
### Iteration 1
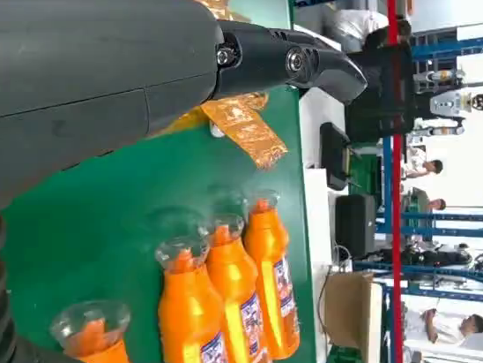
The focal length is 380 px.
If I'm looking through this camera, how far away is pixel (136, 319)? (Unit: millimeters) 429 mm
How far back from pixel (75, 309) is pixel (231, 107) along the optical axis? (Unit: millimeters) 209 mm
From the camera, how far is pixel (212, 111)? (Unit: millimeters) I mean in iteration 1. 508 mm
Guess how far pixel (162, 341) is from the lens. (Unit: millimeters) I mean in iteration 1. 453 mm

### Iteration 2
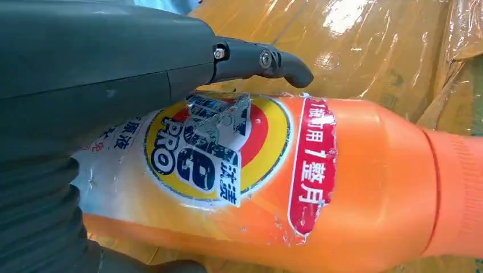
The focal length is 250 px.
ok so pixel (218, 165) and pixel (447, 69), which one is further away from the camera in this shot pixel (447, 69)
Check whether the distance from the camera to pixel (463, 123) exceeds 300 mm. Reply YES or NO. NO
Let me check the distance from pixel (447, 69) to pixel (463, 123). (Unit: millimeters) 45 mm
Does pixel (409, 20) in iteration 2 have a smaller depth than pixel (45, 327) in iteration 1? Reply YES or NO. YES

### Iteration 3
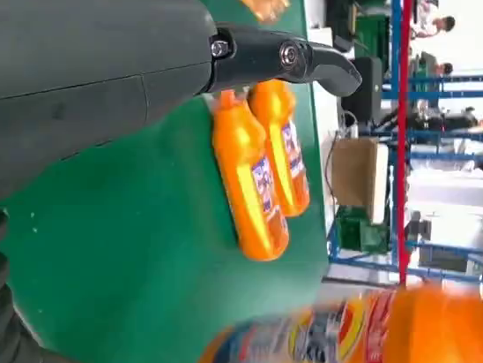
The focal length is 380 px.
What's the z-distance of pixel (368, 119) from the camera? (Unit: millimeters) 1220 mm
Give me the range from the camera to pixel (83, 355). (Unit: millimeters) 373 mm

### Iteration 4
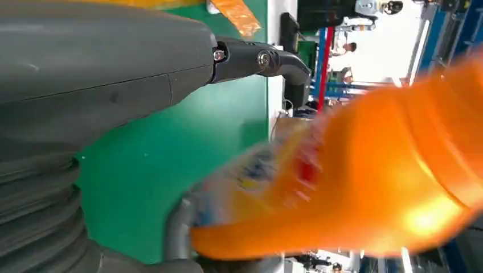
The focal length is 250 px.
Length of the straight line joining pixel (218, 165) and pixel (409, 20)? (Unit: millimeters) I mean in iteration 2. 224 mm
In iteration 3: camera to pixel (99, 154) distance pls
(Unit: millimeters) 375 mm
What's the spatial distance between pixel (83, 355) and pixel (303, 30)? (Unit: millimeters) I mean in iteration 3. 742 mm
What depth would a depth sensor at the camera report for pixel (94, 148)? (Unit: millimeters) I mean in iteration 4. 312 mm
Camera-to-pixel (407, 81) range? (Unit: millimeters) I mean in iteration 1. 1841 mm
